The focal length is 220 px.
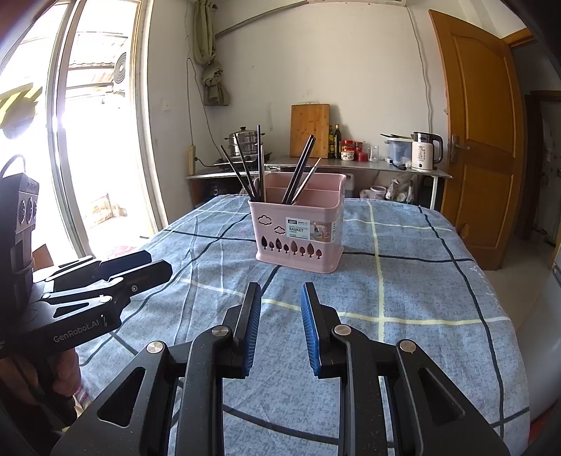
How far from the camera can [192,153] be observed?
145.9 cm

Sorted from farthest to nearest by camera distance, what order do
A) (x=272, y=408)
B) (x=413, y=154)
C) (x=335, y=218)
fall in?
(x=413, y=154) → (x=335, y=218) → (x=272, y=408)

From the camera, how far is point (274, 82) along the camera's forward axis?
4.731 feet

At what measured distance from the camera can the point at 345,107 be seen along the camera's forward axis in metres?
1.38

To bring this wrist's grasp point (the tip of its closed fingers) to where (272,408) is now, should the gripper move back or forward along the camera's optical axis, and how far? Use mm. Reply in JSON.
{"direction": "forward", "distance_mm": 21}

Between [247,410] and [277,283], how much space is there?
0.19 meters

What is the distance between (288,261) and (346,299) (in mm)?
124

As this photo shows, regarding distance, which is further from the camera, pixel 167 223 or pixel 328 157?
pixel 328 157

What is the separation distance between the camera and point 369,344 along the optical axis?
2.64 inches

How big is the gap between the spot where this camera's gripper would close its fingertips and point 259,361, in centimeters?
12.3

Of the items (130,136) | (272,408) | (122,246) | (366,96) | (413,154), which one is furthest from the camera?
(122,246)

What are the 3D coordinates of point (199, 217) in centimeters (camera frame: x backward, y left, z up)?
(-59.9, 23.1, 5.2)

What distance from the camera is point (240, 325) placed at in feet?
0.28

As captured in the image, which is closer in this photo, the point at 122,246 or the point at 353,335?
the point at 353,335

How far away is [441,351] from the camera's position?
6.50 inches

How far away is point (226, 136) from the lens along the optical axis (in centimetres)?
176.2

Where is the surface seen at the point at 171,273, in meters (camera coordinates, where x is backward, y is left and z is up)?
(-0.156, 0.086, -0.030)

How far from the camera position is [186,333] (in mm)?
234

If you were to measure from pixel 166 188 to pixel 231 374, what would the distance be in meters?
1.55

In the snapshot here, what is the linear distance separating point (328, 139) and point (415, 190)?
30.40 inches

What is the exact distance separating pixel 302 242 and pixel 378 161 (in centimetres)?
139.2

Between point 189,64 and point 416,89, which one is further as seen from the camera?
point 189,64

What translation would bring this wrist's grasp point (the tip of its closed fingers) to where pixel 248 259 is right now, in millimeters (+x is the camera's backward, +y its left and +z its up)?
(-256, 57, -7)

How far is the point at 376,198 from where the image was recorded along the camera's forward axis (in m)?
1.42

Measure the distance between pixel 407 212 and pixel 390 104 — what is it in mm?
1266

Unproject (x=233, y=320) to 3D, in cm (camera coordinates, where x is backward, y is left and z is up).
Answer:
(-9.1, 2.1, -3.8)

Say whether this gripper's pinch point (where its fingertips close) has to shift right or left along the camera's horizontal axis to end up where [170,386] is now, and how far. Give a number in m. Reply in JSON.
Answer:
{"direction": "left", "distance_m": 0.041}
